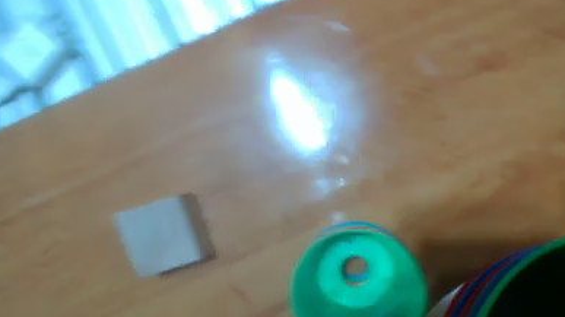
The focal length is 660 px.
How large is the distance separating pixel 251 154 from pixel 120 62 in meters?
0.123

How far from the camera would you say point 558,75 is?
0.490 m

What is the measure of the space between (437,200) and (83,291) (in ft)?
0.929

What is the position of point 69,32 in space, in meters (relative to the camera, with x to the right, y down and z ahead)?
(-0.163, -0.096, 0.529)

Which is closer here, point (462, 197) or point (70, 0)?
point (462, 197)

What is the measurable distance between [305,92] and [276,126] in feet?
0.112

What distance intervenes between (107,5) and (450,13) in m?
0.262

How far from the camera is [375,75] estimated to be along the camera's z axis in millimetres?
504

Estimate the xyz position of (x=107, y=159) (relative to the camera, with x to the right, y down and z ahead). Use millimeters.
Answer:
(-135, 2, 523)

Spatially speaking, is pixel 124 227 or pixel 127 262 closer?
pixel 124 227

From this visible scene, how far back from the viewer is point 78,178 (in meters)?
0.525

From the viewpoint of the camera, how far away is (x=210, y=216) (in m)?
0.516

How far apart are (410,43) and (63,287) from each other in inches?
12.91

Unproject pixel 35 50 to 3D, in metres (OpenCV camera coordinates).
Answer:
(-0.179, -0.078, 0.505)

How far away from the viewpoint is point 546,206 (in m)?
0.490

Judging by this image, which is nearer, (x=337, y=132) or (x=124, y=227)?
(x=124, y=227)

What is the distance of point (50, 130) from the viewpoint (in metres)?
0.527

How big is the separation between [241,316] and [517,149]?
24.8cm

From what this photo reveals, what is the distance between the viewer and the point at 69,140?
526mm

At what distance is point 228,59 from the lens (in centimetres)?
51.5

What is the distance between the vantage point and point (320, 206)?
50.7 centimetres
